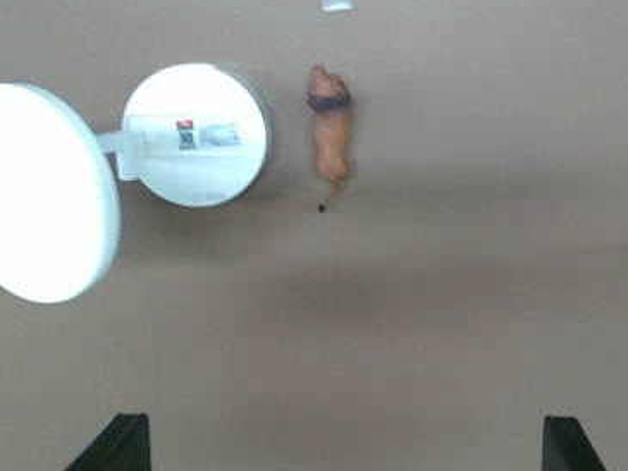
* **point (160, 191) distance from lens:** 56.9 cm
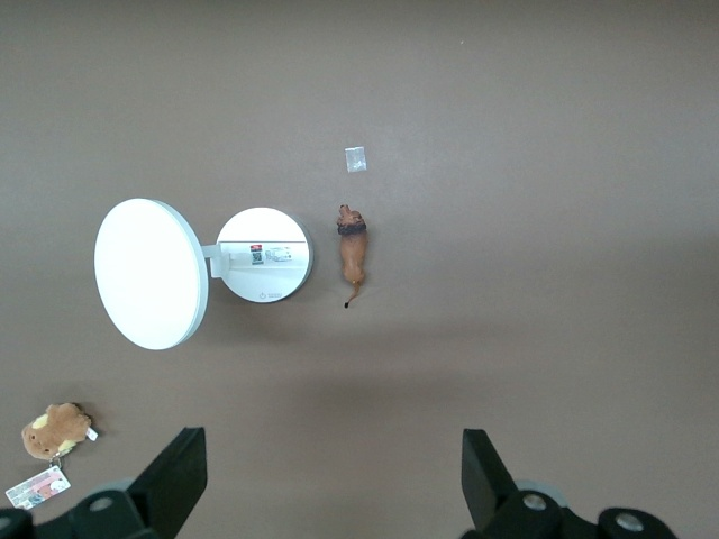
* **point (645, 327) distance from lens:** 55.7 cm
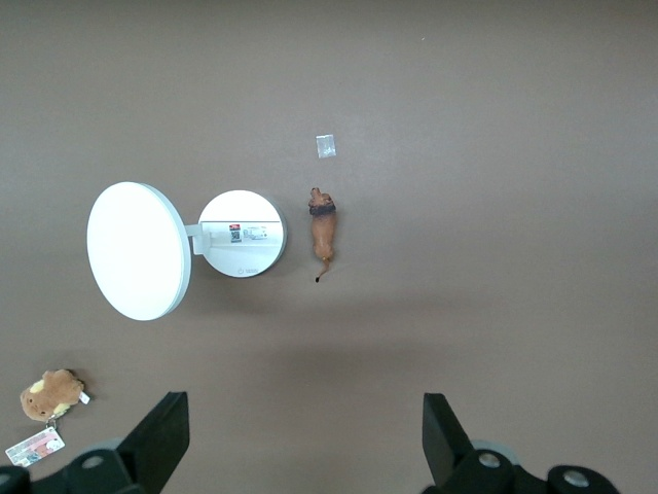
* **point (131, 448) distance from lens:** 11.4 cm
